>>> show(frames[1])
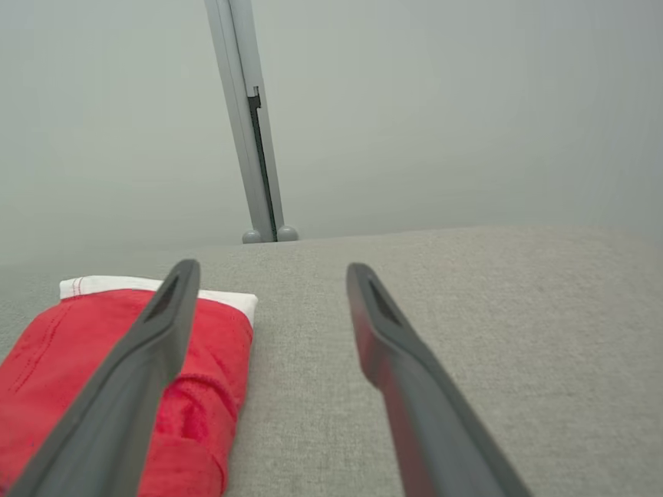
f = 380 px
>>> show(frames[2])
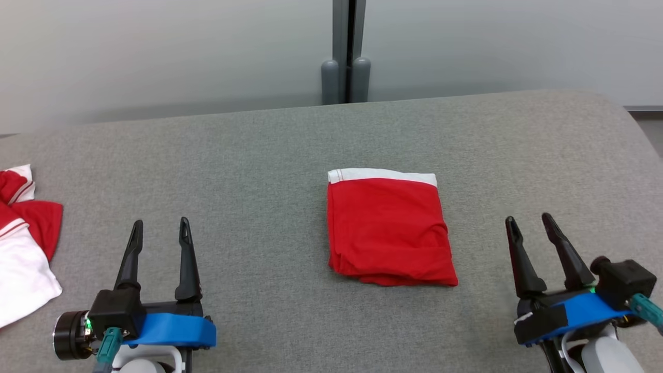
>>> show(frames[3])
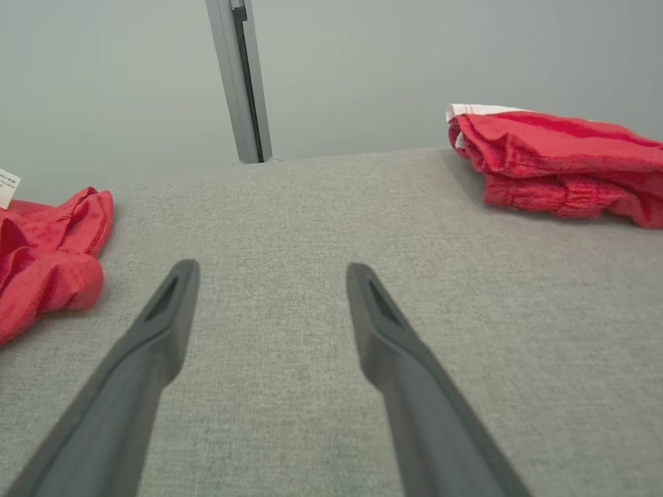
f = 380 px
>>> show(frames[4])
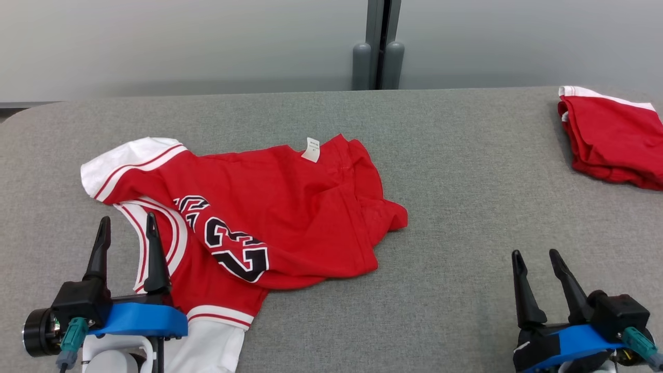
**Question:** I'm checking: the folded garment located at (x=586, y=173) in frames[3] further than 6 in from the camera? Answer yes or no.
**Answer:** Yes.

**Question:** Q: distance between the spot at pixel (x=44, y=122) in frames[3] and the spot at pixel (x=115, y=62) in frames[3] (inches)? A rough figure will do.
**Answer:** 8 in.

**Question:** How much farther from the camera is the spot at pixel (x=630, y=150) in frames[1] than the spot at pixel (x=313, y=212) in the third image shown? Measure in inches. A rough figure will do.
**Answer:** 14 in.

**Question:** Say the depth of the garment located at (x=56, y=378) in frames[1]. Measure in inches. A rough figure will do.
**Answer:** 7 in.

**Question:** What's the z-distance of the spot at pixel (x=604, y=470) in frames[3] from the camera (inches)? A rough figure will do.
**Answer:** 6 in.

